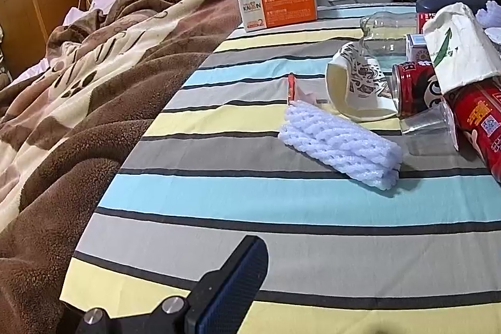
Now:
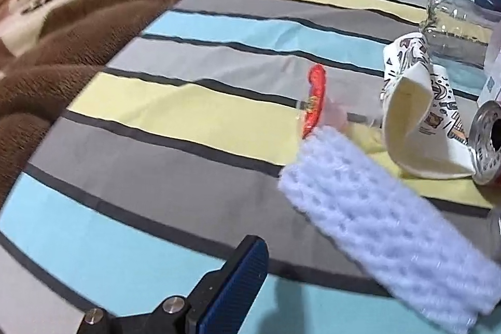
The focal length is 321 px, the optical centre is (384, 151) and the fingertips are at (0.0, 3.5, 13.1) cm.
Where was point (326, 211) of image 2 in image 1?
[302, 139]
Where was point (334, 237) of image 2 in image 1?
[306, 150]
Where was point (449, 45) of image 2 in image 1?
[385, 47]
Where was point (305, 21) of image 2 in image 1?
[289, 56]
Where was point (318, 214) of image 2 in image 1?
[298, 142]
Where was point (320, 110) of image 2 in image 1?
[294, 93]
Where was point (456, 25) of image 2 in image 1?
[384, 33]
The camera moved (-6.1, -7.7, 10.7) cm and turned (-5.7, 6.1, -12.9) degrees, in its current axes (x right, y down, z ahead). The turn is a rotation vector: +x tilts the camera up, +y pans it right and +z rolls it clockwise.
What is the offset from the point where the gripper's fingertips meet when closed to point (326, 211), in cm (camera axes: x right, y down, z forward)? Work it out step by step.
In image 1: (302, 139)
Lens distortion: small
With the camera's turn undone = (302, 139) rotated by (5.7, -6.1, 12.9) degrees = (272, 83)
Shift in y = 83 - 211 = -128 px
Pixels from centre = 83 - 151 = -68 px
Depth = (focal length · move down - pixels from centre · move ahead) / shift = (321 · (-7.7) - (-68) · 10.7) / (-128) = (-2471.7 - (-727.6)) / (-128) = -1744.1 / (-128) = 13.6 cm
Right of the camera = (x - centre x) · depth / focal length = (326 - 384) · 13.6 / 321 = -2.5 cm
Down from the camera = (y - centre y) · depth / focal length = (211 - 151) · 13.6 / 321 = 2.5 cm
Offset = (right, down, depth) - fingertips = (-2.5, 2.5, 13.6) - (0.0, 3.5, 13.1) = (-2.5, -1.0, 0.5) cm
Would the fingertips close on that exact spot? maybe
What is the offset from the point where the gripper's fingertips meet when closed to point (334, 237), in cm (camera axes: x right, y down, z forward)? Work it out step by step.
In image 1: (306, 150)
Lens distortion: small
With the camera's turn undone = (306, 150) rotated by (5.7, -6.1, 12.9) degrees = (274, 96)
Shift in y = 96 - 237 = -141 px
Pixels from centre = 96 - 151 = -55 px
Depth = (focal length · move down - pixels from centre · move ahead) / shift = (321 · (-7.7) - (-55) · 10.7) / (-141) = (-2471.7 - (-588.5)) / (-141) = -1883.2 / (-141) = 13.4 cm
Right of the camera = (x - centre x) · depth / focal length = (334 - 384) · 13.4 / 321 = -2.1 cm
Down from the camera = (y - centre y) · depth / focal length = (237 - 151) · 13.4 / 321 = 3.6 cm
Offset = (right, down, depth) - fingertips = (-2.1, 3.6, 13.4) - (0.0, 3.5, 13.1) = (-2.1, 0.1, 0.3) cm
Would the fingertips close on that exact spot? maybe
